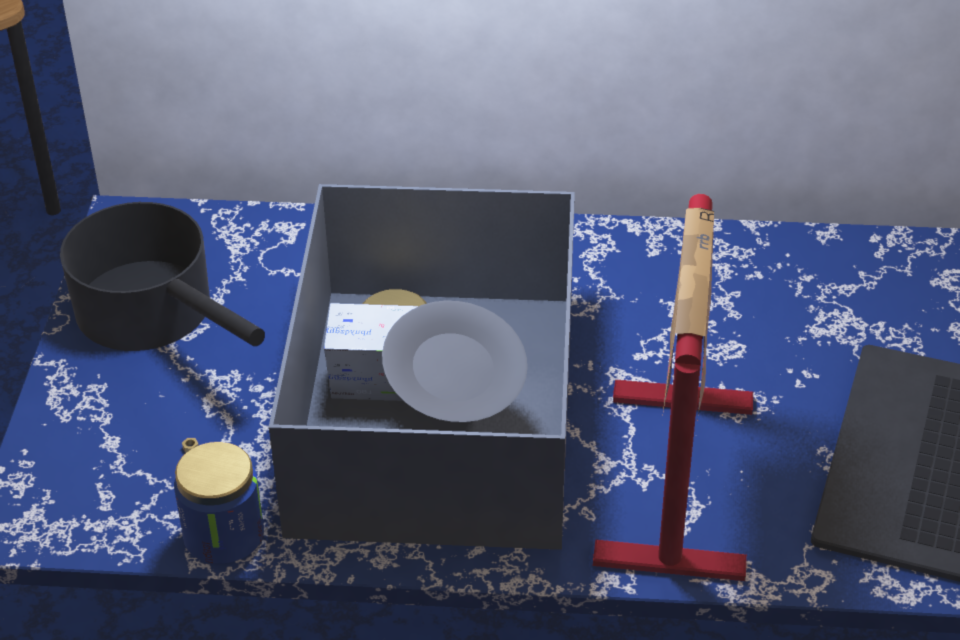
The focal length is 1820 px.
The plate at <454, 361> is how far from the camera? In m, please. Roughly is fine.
Measured from the camera, the plate at <454, 361> is 2.0 m away.

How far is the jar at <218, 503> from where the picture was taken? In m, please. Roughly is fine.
The jar at <218, 503> appears at a camera distance of 1.9 m.

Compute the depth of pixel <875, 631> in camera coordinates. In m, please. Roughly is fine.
The camera is separated from pixel <875, 631> by 2.7 m.

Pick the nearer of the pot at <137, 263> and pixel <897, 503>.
Comparing the pot at <137, 263> with pixel <897, 503>, the nearer to the camera is pixel <897, 503>.

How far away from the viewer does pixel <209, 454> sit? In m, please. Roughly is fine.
In this image, the depth of pixel <209, 454> is roughly 1.9 m.

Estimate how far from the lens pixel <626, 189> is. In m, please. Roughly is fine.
The distance between the lens and pixel <626, 189> is 2.4 m.

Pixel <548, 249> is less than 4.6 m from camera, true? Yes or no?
Yes

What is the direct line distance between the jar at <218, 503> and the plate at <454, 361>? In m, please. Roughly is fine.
Taking depth into account, the jar at <218, 503> and the plate at <454, 361> are 0.3 m apart.

